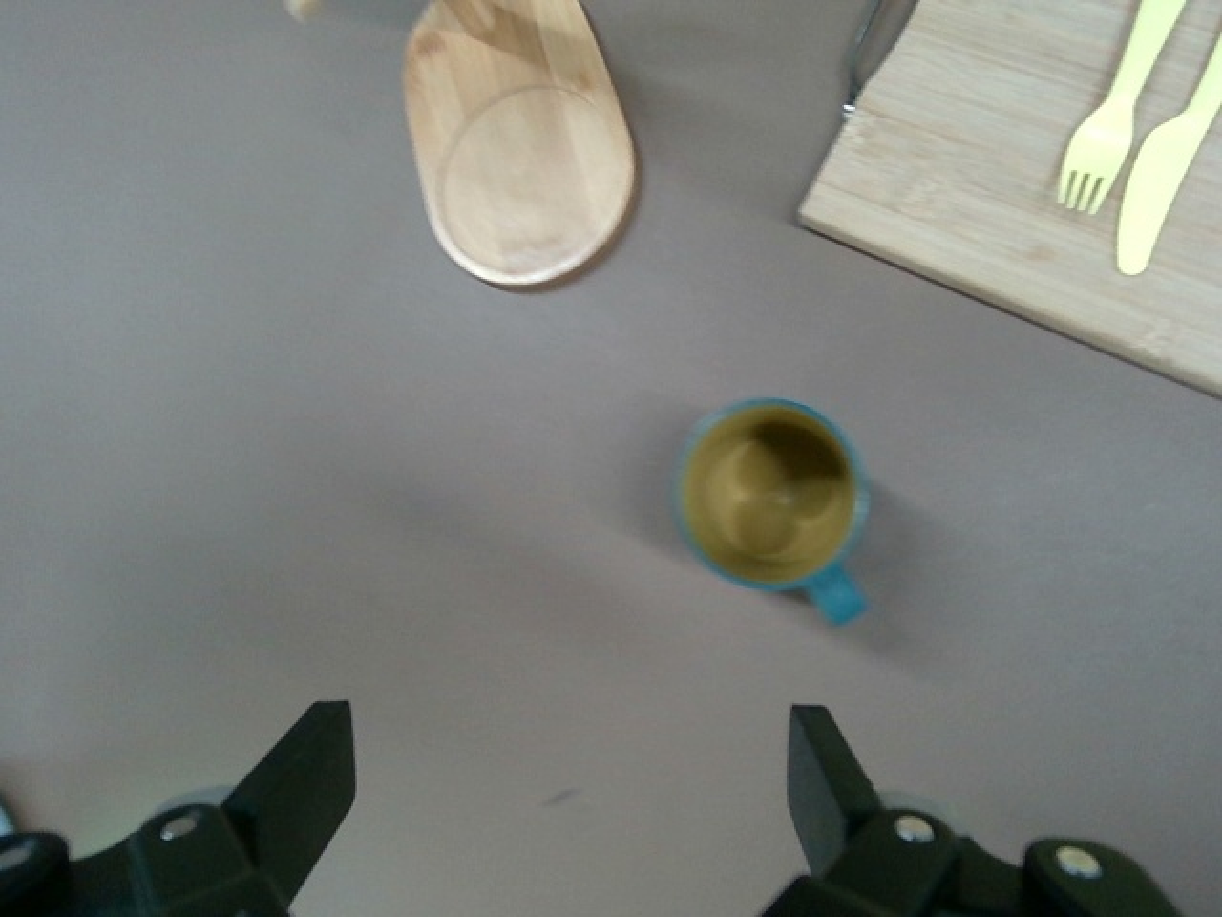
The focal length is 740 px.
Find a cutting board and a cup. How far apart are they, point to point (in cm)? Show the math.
Cutting board: pixel (516, 115), depth ≈ 46.5 cm
Cup: pixel (770, 478), depth ≈ 41.1 cm
Difference across the image ≈ 27.2 cm
Depth difference = 46.5 − 41.1 = 5.4 cm
Straight-line distance = √(difference across the image² + depth difference²) = √(27.2² + 5.4²) = 27.7 cm
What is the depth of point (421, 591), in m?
0.468
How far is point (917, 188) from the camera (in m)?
0.390
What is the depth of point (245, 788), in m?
0.117
